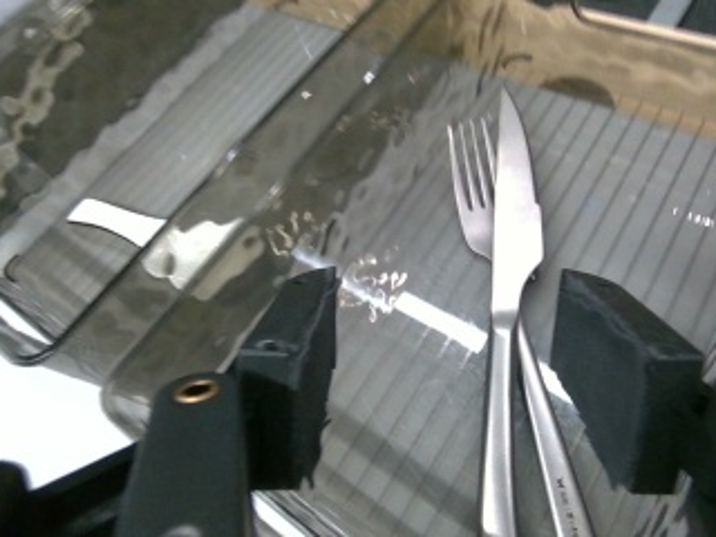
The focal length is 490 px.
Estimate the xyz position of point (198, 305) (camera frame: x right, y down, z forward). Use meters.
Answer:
(-0.051, 0.012, 0.161)

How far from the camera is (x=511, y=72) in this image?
26.3cm

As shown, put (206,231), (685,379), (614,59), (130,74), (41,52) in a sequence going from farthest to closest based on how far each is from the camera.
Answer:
(130,74) > (41,52) > (614,59) > (206,231) > (685,379)

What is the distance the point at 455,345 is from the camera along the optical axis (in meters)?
0.201

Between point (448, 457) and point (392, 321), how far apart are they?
61 mm

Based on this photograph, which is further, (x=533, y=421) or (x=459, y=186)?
(x=459, y=186)

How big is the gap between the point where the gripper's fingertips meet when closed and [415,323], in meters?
0.100

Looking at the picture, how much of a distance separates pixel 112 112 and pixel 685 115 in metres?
0.319

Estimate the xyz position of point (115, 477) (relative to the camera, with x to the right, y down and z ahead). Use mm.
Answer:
(-33, 28, 68)

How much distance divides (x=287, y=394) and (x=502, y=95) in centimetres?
23.4

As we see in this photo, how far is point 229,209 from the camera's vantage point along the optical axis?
174 mm

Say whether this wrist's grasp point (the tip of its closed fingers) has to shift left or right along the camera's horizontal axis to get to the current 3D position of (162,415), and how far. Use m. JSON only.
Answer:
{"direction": "left", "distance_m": 0.044}

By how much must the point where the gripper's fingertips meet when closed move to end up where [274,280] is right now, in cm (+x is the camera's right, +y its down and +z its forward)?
(-5.0, -0.4, 7.7)

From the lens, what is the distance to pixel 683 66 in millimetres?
219

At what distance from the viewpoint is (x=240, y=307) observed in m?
0.179

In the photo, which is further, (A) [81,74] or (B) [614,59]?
(A) [81,74]

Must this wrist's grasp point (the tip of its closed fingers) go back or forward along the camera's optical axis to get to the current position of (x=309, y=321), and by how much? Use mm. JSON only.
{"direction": "back", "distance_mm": 27}

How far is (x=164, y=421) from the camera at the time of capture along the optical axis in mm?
64

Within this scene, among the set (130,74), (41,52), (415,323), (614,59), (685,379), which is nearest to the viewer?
(685,379)

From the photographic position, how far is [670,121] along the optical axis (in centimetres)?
22.6

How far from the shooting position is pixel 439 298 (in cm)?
21.3

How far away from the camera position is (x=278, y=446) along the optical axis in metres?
0.074

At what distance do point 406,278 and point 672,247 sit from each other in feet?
0.380

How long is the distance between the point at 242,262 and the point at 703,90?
225 mm

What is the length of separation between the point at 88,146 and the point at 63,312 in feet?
0.346

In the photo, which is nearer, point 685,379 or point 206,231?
point 685,379

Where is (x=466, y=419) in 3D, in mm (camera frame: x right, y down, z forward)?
(43, 59, 187)
